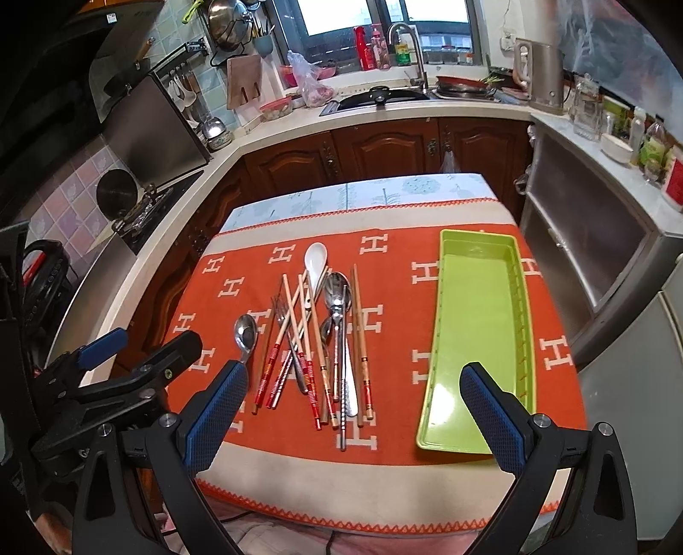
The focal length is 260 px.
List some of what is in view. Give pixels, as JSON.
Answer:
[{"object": "faucet", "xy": [420, 59]}]

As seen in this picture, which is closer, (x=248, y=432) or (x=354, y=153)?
(x=248, y=432)

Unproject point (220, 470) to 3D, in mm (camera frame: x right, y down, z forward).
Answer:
(-173, 231, 253)

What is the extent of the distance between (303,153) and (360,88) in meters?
0.607

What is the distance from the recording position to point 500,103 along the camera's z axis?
2.156 feet

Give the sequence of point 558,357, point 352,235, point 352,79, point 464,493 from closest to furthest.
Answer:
point 464,493
point 558,357
point 352,235
point 352,79

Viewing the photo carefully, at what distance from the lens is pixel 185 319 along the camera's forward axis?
43.6cm

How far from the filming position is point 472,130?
2.341ft

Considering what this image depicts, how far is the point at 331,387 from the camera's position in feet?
0.995

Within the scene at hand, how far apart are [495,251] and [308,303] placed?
298 mm

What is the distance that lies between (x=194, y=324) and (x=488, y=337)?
48.3 centimetres

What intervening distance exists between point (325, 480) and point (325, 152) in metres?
0.924

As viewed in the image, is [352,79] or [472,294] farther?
[352,79]

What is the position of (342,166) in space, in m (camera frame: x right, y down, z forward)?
(-0.037, -0.461, 0.876)

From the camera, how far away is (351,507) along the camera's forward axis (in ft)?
0.690

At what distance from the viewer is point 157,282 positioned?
487 millimetres

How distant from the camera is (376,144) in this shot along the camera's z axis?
80.5 centimetres

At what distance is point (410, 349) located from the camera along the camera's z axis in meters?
0.318
